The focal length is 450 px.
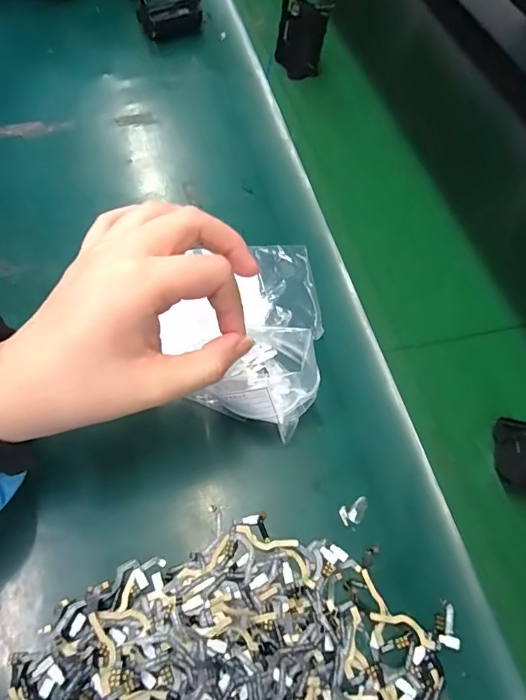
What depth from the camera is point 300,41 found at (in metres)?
0.526

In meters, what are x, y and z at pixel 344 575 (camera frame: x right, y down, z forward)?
(0.048, 0.133, 0.261)

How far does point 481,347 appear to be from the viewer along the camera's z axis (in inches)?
13.94

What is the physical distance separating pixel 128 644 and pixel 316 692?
0.101m

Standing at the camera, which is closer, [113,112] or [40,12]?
[113,112]

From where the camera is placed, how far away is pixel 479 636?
0.252 meters

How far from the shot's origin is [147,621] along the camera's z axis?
239mm

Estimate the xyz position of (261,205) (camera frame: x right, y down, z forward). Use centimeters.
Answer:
(-0.2, -13.1, 40.8)

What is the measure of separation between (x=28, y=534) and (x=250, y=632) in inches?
5.93

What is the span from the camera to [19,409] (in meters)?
0.196

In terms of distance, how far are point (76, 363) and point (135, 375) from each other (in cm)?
2.5

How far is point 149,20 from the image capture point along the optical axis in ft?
1.701

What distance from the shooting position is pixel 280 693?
226 millimetres

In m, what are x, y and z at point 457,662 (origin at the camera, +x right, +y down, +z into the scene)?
(0.107, 0.172, 0.243)

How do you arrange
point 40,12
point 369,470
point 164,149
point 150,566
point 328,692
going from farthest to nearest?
point 40,12 > point 164,149 > point 369,470 > point 150,566 > point 328,692

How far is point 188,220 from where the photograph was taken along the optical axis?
0.718 ft

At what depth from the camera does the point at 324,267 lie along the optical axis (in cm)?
37.7

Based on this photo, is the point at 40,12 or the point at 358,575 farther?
the point at 40,12

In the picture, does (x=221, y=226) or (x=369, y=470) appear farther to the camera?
(x=369, y=470)

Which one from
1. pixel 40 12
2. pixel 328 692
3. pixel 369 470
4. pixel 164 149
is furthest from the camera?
pixel 40 12

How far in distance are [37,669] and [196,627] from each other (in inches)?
3.31

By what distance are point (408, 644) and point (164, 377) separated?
20.1 cm

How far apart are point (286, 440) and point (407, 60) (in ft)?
2.385
